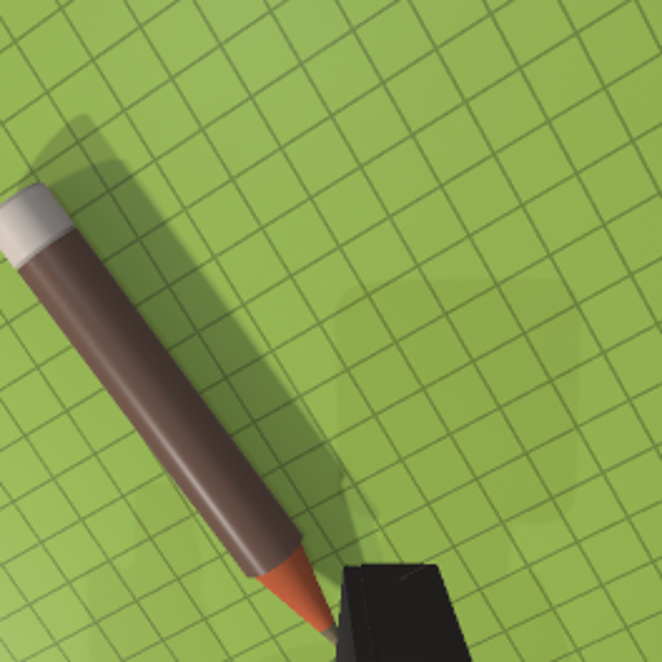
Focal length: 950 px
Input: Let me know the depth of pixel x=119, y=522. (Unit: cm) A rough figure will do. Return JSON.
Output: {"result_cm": 24}
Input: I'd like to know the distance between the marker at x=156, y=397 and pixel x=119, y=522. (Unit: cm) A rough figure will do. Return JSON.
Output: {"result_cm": 4}
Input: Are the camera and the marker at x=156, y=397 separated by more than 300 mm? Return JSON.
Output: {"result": false}
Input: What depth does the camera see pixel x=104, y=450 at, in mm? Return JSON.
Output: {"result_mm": 234}
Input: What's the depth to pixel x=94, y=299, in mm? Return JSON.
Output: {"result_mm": 210}
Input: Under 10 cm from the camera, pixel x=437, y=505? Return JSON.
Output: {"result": false}
